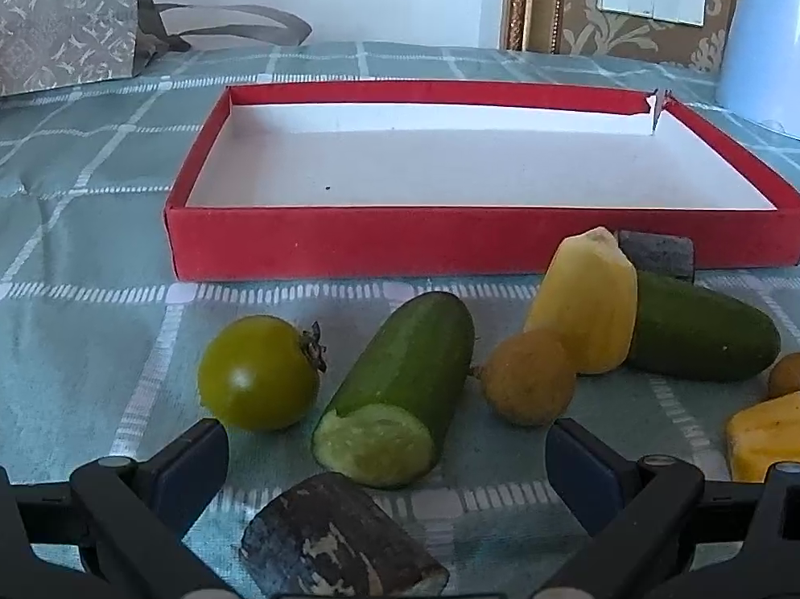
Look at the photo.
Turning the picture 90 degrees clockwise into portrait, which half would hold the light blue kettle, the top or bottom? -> bottom
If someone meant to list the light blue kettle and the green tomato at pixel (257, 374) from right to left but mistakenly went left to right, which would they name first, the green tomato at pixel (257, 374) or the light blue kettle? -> the green tomato
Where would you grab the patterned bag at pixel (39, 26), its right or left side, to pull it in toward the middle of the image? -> right
